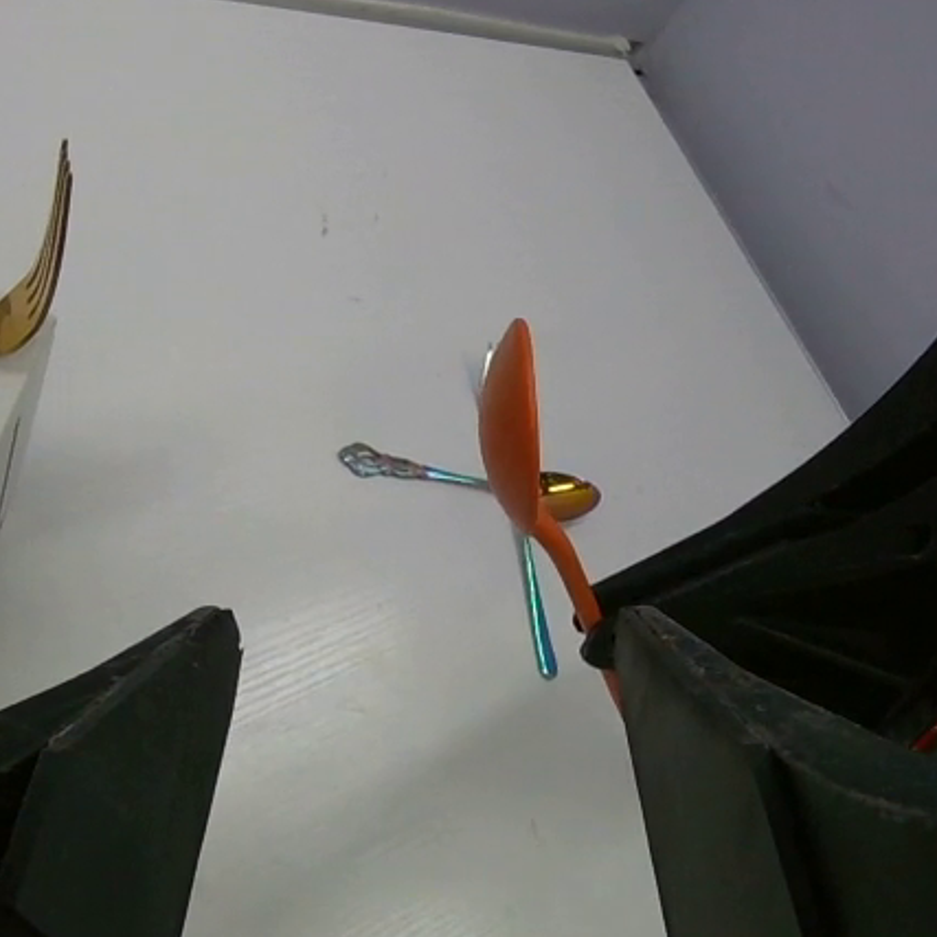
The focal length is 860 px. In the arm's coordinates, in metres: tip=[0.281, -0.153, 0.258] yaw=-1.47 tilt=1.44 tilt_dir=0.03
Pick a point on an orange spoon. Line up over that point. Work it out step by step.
Orange spoon: pixel (507, 424)
Going straight down, the gripper lands at: (132, 846)
Gap right in the image ≈ 0.011 m
Gap up in the image ≈ 0.038 m
Image right, in the arm's axes = (cos(yaw), sin(yaw)) = (cos(-1.47), sin(-1.47)) = (0.101, -0.995)
Image up, in the arm's axes = (-sin(yaw), cos(yaw)) = (0.995, 0.101)
Move = gap right * image right + gap up * image up = 0.011 * (0.101, -0.995) + 0.038 * (0.995, 0.101) = (0.039, -0.007) m
Target = tip + move = (0.281, -0.153) + (0.039, -0.007) = (0.320, -0.160) m
Distance to move = sqrt(0.039^2 + (-0.007)^2) = 0.040 m
Lined up before moving (within 0.02 m)? 0.040 >= 0.02, so no
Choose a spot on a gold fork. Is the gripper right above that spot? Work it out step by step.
Gold fork: pixel (16, 319)
Going straight down, the gripper lands at: (132, 846)
Gap right in the image ≈ -0.084 m
Gap up in the image ≈ 0.118 m
Image right, in the arm's axes = (cos(yaw), sin(yaw)) = (cos(-1.47), sin(-1.47)) = (0.101, -0.995)
Image up, in the arm's axes = (-sin(yaw), cos(yaw)) = (0.995, 0.101)
Move = gap right * image right + gap up * image up = -0.084 * (0.101, -0.995) + 0.118 * (0.995, 0.101) = (0.109, 0.095) m
Target = tip + move = (0.281, -0.153) + (0.109, 0.095) = (0.390, -0.058) m
Distance to move = sqrt(0.109^2 + 0.095^2) = 0.145 m
Lined up (within 0.02 m)? 0.145 >= 0.02, so no
